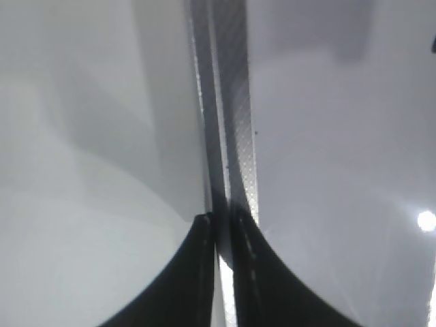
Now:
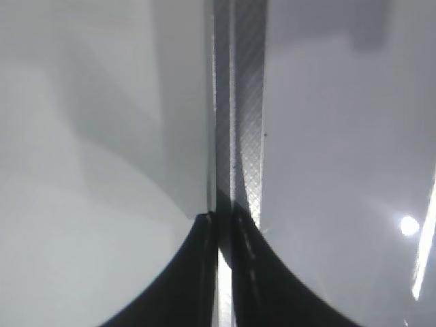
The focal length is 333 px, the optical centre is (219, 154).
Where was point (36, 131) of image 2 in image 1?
[29, 158]
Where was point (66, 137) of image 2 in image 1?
[59, 162]
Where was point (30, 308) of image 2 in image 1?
out of view
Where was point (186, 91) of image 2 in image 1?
[170, 108]
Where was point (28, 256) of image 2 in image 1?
[33, 280]
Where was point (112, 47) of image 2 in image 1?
[95, 72]
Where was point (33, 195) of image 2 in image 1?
[31, 221]
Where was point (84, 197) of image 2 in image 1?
[81, 219]
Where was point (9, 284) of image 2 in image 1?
[17, 309]
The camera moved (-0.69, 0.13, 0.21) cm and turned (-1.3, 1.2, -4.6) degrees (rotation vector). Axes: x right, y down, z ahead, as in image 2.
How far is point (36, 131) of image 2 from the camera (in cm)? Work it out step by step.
Same point in image 1: (29, 158)
Lens distortion: small
With the camera's turn undone = (29, 158) rotated by (1.3, -1.2, 4.6) degrees = (20, 135)
Shift in x = 20 - 36 = -16 px
Pixels from centre = 20 - 219 = -199 px
Depth = (focal length × move right - pixels from centre × move ahead) / shift = (333 × (-0.69) - (-199) × 0.21) / (-16) = (-229.77 - (-41.79)) / (-16) = -187.98 / (-16) = 11.7 cm
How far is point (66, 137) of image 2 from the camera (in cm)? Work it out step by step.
Same point in image 1: (59, 162)
Lens distortion: small
With the camera's turn undone = (59, 162) rotated by (1.3, -1.2, 4.6) degrees = (50, 141)
Shift in x = 50 - 66 = -16 px
Pixels from centre = 50 - 219 = -169 px
Depth = (focal length × move right - pixels from centre × move ahead) / shift = (333 × (-0.69) - (-169) × 0.21) / (-16) = (-229.77 - (-35.49)) / (-16) = -194.28 / (-16) = 12.1 cm
